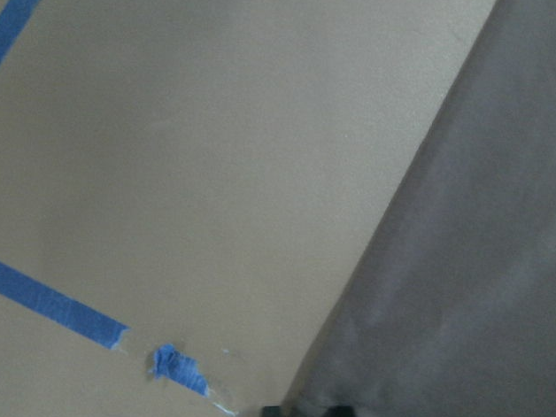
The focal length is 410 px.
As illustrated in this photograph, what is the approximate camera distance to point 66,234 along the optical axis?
0.155 m

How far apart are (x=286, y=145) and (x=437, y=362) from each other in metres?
0.107

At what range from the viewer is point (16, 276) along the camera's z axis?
0.152 m

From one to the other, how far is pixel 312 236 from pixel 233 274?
3.5 centimetres

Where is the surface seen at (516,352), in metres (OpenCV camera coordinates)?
(0.099, 0.060, 0.170)

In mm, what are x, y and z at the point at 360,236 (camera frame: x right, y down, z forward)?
(33, 11, 166)

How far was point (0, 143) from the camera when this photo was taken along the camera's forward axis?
154mm

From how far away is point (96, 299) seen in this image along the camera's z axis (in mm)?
155

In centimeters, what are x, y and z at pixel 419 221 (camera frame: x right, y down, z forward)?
(5.8, 0.5, 16.8)

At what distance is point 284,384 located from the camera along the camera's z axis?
0.160m

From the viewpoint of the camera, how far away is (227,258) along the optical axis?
160mm

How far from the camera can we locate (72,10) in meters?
0.159

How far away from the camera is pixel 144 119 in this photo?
160mm

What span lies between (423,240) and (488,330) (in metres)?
0.046

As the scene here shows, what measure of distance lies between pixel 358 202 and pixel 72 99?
118 mm

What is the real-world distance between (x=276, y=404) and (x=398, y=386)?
0.049 meters

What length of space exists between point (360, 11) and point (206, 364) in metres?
0.154

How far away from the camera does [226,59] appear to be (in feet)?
0.538
